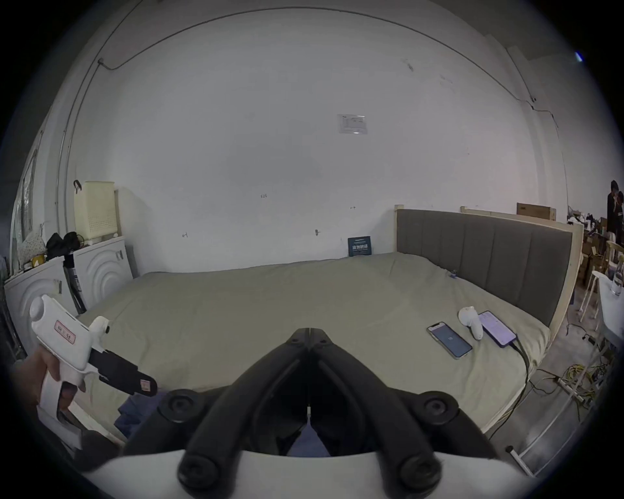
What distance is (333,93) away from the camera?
3.481 ft

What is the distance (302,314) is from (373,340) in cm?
25.5

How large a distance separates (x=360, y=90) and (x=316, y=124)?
0.526 metres

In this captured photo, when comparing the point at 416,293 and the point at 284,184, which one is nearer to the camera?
the point at 416,293

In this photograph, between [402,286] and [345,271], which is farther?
[345,271]

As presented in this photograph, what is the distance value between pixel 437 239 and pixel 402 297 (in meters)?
0.427

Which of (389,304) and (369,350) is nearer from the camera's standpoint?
(369,350)

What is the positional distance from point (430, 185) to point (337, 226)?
0.905 metres

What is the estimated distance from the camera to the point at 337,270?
100.0 cm

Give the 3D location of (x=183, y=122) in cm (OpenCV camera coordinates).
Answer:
(-98.6, -97.2, 95.7)

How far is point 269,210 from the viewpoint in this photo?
3.947 ft

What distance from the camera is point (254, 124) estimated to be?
1.057 m

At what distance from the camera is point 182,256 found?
118.2cm

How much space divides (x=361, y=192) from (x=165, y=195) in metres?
1.472

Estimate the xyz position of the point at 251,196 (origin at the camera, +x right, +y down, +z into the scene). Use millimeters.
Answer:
(-409, -360, 1167)

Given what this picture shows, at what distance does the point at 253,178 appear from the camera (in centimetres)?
114.2

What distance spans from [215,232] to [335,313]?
101.7 cm

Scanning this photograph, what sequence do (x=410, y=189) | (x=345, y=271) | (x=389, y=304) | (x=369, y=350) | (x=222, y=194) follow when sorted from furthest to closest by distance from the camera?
(x=410, y=189)
(x=222, y=194)
(x=345, y=271)
(x=389, y=304)
(x=369, y=350)

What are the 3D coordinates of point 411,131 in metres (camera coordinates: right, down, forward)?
(0.832, -0.986, 1.190)

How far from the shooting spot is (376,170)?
1.230 meters

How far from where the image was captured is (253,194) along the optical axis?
45.88 inches

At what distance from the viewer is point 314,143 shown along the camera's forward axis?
44.91 inches

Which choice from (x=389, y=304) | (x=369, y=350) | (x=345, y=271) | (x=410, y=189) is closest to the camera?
(x=369, y=350)
